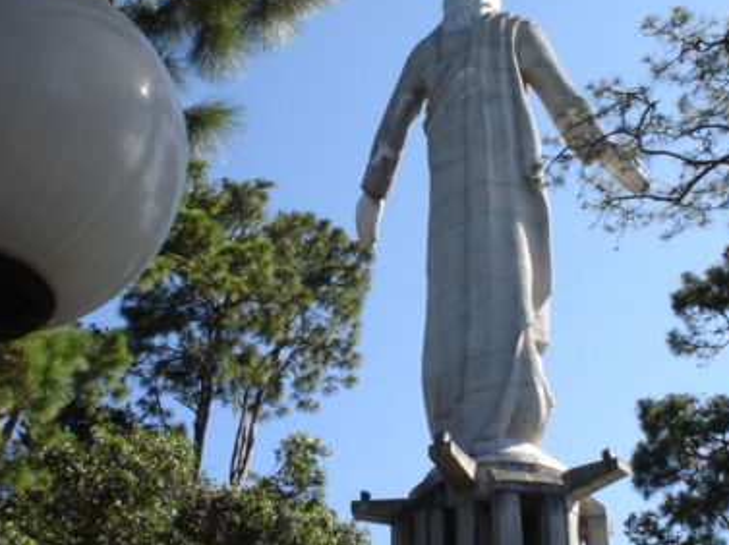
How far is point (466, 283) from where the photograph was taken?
935 cm

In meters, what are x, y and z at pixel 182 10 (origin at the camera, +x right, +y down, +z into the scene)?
(-0.88, -1.27, 5.53)

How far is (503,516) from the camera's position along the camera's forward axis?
8.02 m

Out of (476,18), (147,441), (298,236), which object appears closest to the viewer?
(476,18)

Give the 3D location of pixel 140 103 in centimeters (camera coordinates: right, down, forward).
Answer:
(-40, -30, 204)

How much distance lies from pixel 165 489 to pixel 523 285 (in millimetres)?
5362

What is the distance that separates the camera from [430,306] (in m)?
9.63

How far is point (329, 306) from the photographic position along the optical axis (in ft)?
59.2

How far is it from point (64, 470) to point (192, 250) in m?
5.82

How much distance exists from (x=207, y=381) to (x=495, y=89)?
806 cm

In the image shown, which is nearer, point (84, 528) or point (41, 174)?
point (41, 174)

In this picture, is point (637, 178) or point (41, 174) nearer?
point (41, 174)

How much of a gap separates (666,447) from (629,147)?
2059 millimetres

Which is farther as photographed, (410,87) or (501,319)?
(410,87)

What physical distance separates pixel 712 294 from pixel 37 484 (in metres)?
6.83

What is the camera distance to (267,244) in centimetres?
1515

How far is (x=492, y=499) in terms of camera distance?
26.7ft

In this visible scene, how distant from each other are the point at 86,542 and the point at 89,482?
0.65 m

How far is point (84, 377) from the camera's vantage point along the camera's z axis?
8.13 m

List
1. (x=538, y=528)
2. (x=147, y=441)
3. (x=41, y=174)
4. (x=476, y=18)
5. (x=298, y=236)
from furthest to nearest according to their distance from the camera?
(x=298, y=236) > (x=147, y=441) > (x=476, y=18) > (x=538, y=528) > (x=41, y=174)

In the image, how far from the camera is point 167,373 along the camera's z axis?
56.9 ft

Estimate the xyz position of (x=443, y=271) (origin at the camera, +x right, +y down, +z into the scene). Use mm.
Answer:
(661, -9, 9592)

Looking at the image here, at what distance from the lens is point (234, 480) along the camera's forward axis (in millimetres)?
16559
